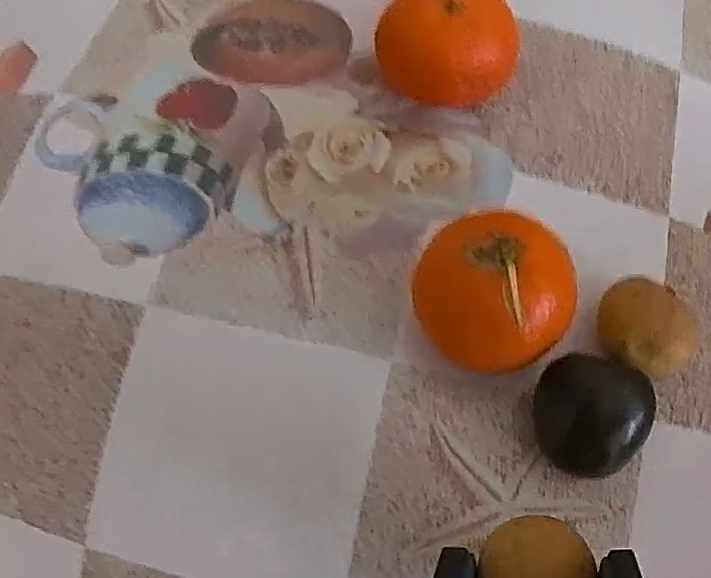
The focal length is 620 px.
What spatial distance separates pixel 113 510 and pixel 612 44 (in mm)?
199

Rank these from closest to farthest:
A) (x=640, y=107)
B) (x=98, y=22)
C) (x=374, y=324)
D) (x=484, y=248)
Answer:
(x=484, y=248)
(x=374, y=324)
(x=640, y=107)
(x=98, y=22)

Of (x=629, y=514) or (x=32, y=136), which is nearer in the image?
(x=629, y=514)

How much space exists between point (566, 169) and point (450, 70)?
4.4cm

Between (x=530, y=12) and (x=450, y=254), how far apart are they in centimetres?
11.1

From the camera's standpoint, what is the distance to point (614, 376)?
122 mm

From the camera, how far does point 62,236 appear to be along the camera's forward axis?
16.4 centimetres

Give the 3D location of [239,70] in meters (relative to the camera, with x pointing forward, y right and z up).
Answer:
(0.182, -0.038, 0.067)

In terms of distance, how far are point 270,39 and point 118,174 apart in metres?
0.061

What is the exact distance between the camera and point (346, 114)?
0.571ft

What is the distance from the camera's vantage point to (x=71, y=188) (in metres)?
0.170

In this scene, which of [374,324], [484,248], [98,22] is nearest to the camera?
[484,248]

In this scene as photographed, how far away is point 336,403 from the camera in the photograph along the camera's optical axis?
5.64 inches

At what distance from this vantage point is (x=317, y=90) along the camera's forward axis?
17.8cm

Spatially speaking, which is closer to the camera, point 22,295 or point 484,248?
point 484,248

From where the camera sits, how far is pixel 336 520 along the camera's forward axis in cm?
13.3

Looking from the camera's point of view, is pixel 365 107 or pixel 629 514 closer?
pixel 629 514

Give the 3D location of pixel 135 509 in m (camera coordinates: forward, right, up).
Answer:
(0.135, -0.055, -0.049)

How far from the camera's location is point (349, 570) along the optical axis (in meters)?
0.128

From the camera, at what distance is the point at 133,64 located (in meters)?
0.187

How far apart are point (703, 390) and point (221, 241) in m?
0.132

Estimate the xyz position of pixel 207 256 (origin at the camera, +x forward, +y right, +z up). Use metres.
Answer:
(0.159, -0.039, 0.009)

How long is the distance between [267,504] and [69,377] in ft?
0.205
